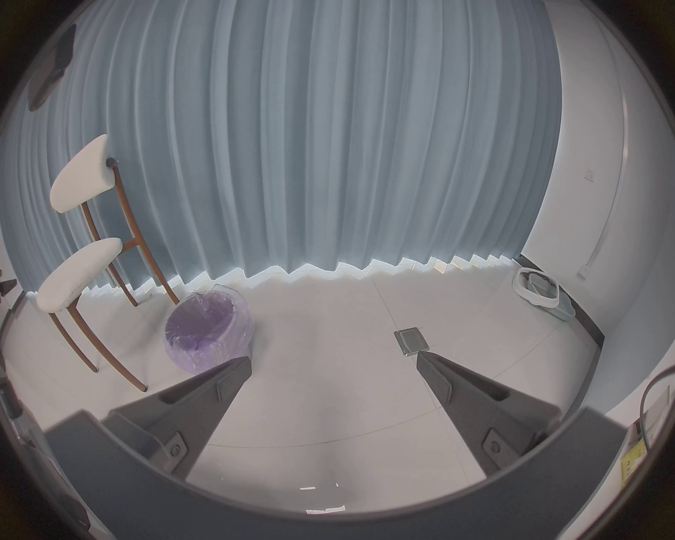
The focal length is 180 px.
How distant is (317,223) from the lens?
81.1 centimetres

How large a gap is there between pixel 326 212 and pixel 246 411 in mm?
788

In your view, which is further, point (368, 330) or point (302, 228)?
point (302, 228)

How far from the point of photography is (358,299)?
82.2 cm

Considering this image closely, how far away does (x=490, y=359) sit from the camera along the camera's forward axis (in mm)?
530

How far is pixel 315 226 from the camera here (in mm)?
830

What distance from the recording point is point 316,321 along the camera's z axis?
726 mm

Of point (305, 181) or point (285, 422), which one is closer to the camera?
point (285, 422)

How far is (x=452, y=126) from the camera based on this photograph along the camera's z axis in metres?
0.568

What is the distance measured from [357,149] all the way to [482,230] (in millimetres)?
899

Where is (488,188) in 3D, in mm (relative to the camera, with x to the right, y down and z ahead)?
(821, -443, 759)

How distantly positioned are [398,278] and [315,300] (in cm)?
44.4

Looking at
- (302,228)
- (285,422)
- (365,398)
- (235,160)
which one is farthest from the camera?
(302,228)

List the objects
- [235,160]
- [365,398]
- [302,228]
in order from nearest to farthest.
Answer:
[365,398], [235,160], [302,228]

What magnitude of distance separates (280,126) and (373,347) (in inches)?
34.23

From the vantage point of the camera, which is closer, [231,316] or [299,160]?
[231,316]

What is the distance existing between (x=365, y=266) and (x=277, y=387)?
706 mm

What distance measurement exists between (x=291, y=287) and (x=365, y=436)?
2.259 feet

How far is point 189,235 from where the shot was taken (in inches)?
28.89

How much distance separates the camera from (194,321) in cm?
47.1

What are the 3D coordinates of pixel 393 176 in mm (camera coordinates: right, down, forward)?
(241, -398, 700)

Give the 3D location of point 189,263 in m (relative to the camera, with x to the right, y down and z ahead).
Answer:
(-0.773, -0.040, 0.793)

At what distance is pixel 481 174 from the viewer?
2.288 ft
